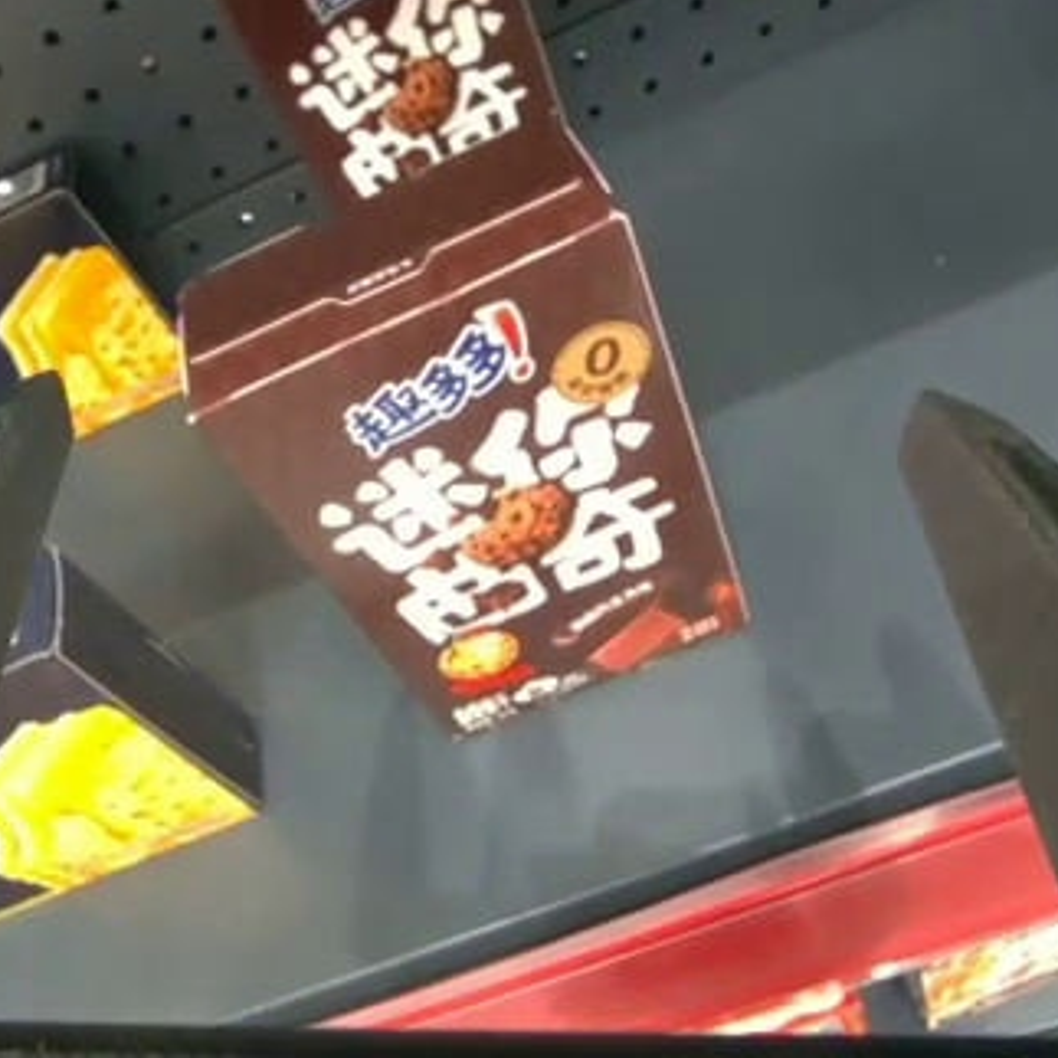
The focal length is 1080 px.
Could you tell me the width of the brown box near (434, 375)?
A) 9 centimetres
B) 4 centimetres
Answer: A
